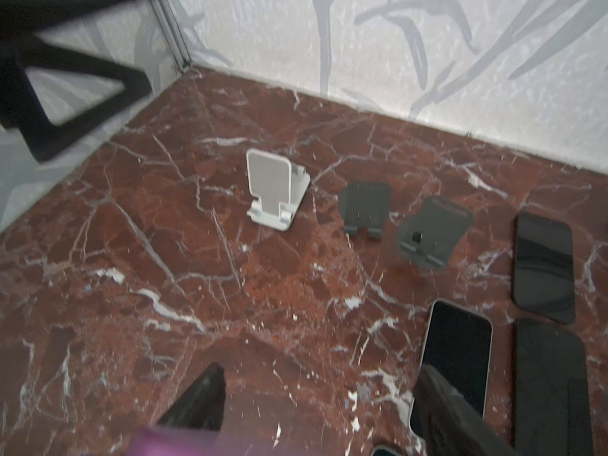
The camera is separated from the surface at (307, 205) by 420 millimeters.
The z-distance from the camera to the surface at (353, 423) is 274 millimeters.
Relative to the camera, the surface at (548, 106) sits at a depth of 416 millimeters.
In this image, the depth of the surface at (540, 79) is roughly 397 millimeters.
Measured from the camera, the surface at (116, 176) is 479 millimeters away.
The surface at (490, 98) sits 448 millimeters from the camera.
